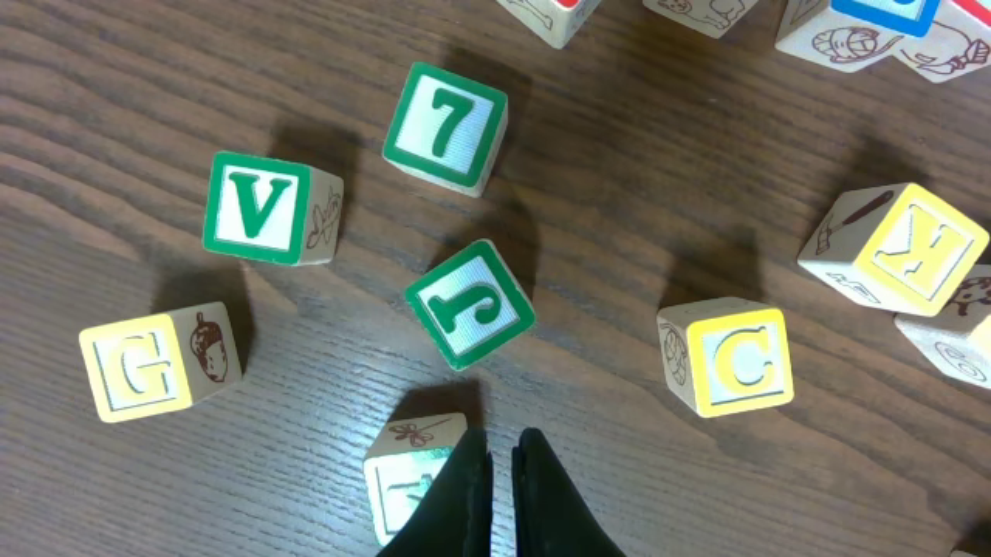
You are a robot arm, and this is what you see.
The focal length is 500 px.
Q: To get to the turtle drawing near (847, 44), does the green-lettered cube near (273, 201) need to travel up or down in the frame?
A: up
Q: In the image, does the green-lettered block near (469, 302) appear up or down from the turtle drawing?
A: down
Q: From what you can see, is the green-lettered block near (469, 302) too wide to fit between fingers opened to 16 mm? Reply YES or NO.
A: YES
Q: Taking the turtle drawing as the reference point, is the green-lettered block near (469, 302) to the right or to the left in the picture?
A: left
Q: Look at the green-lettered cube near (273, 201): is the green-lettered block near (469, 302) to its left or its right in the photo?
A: right
